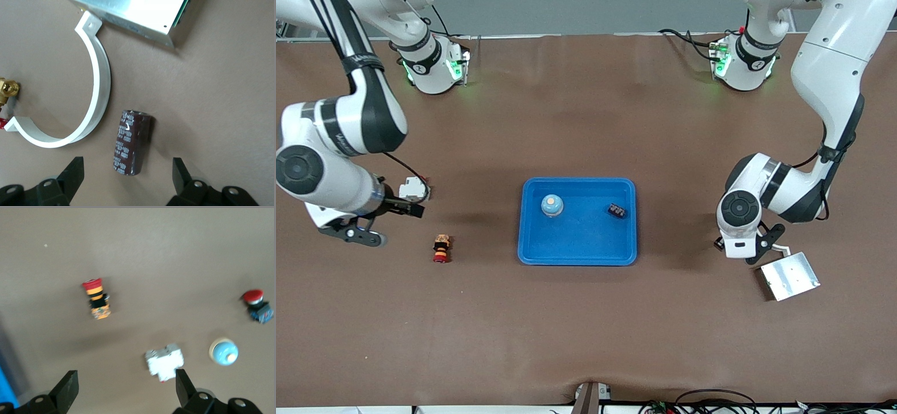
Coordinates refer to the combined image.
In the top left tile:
Along the hand's own axes, what displacement gets it to the dark brown capacitor at column 132, row 142?
A. right: 0.4 cm / up: 2.6 cm / back: 0.2 cm B. right: 0.4 cm / down: 2.6 cm / back: 0.2 cm
A. right: 0.4 cm / up: 2.6 cm / back: 0.2 cm
I need to line up with the brass fitting at column 8, row 88. How far sideways?
A. right: 18.2 cm B. left: 18.2 cm
B. left: 18.2 cm
So is the white curved clamp at column 94, row 98 left of the fingers, or right of them?
A. left B. right
A. left
how far is the brass fitting at column 8, row 88 off the gripper line vertically in the hand cam
A. down: 8.0 cm B. up: 8.0 cm
B. up: 8.0 cm
Forward gap along the gripper's pointing direction between gripper tips and the white curved clamp at column 94, row 98? Use cm.
2.0 cm.
